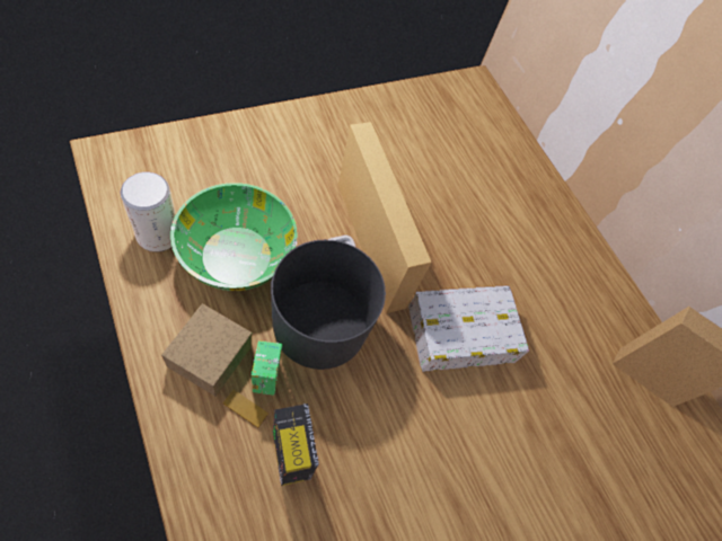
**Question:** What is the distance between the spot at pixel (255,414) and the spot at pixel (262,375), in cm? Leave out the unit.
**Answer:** 8.0

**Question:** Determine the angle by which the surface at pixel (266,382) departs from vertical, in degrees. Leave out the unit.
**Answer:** 1

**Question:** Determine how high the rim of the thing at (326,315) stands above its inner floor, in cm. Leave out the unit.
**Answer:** 12.0

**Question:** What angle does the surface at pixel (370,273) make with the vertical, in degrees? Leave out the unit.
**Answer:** 2

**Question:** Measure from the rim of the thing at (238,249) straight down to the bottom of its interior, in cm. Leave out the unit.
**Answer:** 6.9

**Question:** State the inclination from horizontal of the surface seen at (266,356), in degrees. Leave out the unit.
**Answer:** 0

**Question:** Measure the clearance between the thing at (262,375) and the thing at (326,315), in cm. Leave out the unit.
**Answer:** 1.2

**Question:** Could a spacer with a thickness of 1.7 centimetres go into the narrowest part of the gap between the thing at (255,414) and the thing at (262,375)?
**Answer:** no

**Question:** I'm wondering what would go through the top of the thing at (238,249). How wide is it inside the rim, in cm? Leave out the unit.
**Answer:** 17.6

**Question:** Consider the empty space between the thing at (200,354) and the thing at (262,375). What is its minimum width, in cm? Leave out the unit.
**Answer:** 2.0

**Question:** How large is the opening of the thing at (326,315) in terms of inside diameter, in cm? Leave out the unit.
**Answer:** 15.2

